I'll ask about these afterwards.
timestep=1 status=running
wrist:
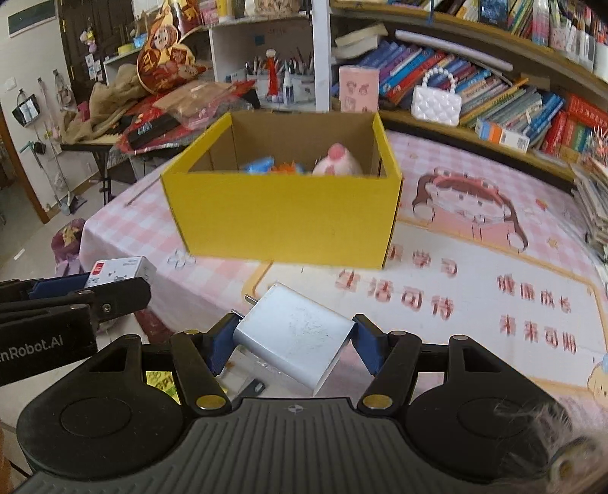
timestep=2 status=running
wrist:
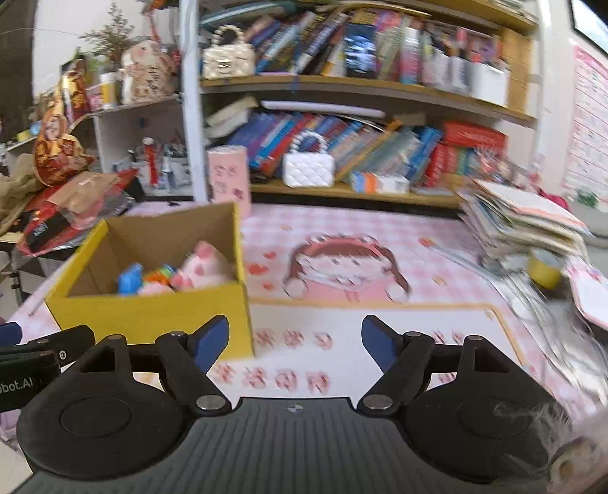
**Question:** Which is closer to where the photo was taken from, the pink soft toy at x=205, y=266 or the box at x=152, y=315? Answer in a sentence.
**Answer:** I'd say the box.

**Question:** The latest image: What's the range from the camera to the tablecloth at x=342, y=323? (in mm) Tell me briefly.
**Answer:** Looks like 387 millimeters.

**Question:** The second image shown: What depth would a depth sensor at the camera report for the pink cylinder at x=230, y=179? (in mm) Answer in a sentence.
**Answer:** Its depth is about 611 millimeters.

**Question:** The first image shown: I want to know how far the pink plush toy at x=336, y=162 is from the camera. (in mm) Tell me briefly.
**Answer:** Close to 353 millimeters.

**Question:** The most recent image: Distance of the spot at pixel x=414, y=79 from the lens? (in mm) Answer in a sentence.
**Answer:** Its depth is about 574 millimeters.

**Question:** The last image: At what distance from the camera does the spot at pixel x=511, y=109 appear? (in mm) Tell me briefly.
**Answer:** About 523 millimeters.

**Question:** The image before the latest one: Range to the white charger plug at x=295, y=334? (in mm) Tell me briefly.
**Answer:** Estimated at 125 millimeters.

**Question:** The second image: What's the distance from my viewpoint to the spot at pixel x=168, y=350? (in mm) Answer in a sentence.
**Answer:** The camera is 80 millimeters from the spot at pixel x=168, y=350.

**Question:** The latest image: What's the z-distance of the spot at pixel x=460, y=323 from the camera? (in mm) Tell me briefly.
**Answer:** Looks like 373 millimeters.

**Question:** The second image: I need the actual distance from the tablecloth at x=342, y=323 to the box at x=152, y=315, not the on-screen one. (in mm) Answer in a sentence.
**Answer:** That's roughly 249 millimeters.

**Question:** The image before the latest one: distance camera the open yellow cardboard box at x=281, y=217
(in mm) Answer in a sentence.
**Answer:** I'd say 289 millimeters.

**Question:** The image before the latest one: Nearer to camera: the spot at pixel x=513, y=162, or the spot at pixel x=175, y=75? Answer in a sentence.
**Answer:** The spot at pixel x=513, y=162 is nearer the lens.

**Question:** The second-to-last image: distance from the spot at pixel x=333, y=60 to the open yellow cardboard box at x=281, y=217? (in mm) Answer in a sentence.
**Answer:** I get 598 millimeters.

